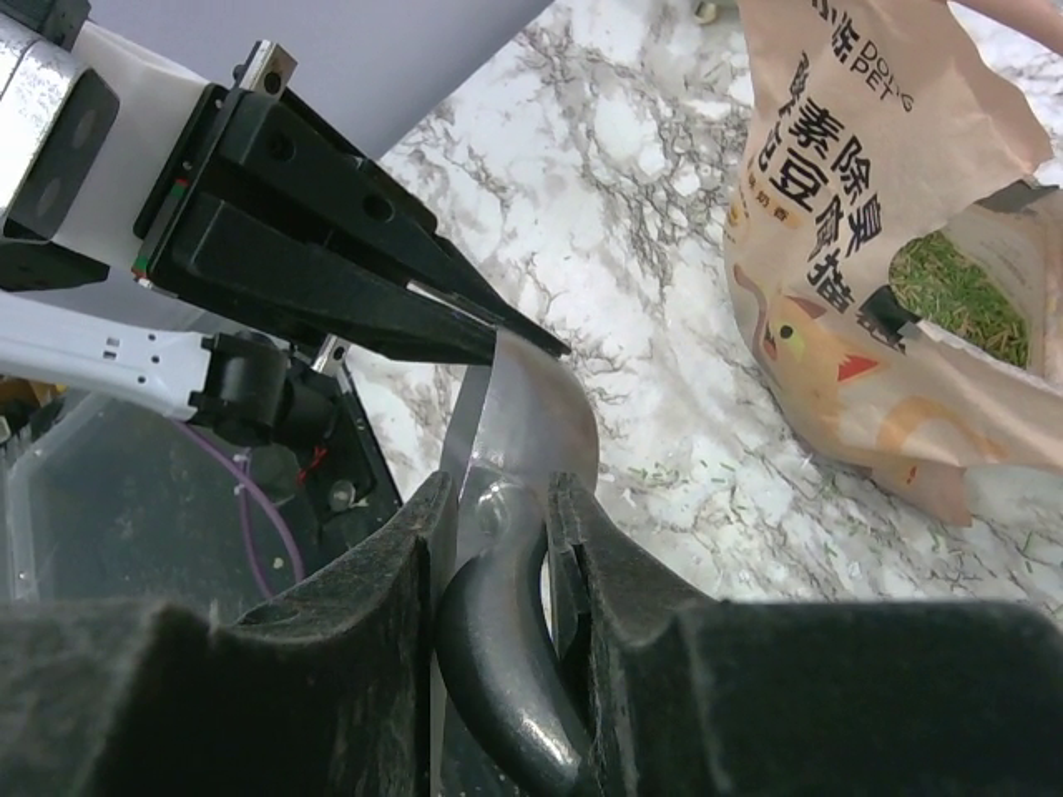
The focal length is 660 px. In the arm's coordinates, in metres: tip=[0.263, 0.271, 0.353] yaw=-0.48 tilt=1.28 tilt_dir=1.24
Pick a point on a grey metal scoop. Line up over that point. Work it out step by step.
Grey metal scoop: at (522, 427)
Where the gripper would land: (518, 487)
Gap right in the picture: about -0.006 m
Gap up in the picture: about 0.020 m
Picture right, in the arm's axes = (cos(yaw), sin(yaw)) = (cos(-0.48), sin(-0.48)) = (0.887, -0.462)
Picture up, in the arm's axes = (-sin(yaw), cos(yaw)) = (0.462, 0.887)
Move = gap right * picture right + gap up * picture up = -0.006 * (0.887, -0.462) + 0.020 * (0.462, 0.887) = (0.004, 0.021) m
New position = tip + move = (0.263, 0.271) + (0.004, 0.021) = (0.267, 0.292) m
Distance to move = sqrt(0.004^2 + 0.021^2) = 0.021 m
Lined up before moving (within 0.02 m)? 0.021 >= 0.02, so no
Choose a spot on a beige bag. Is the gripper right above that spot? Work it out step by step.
Beige bag: at (884, 128)
Where the gripper would land: (518, 487)
Gap right in the picture: about 0.108 m
Gap up in the picture: about 0.153 m
Picture right, in the arm's axes = (cos(yaw), sin(yaw)) = (cos(-0.48), sin(-0.48)) = (0.887, -0.462)
Picture up, in the arm's axes = (-sin(yaw), cos(yaw)) = (0.462, 0.887)
Move = gap right * picture right + gap up * picture up = 0.108 * (0.887, -0.462) + 0.153 * (0.462, 0.887) = (0.166, 0.086) m
New position = tip + move = (0.263, 0.271) + (0.166, 0.086) = (0.429, 0.357) m
Distance to move = sqrt(0.166^2 + 0.086^2) = 0.187 m
Lined up (within 0.02 m)? 0.187 >= 0.02, so no
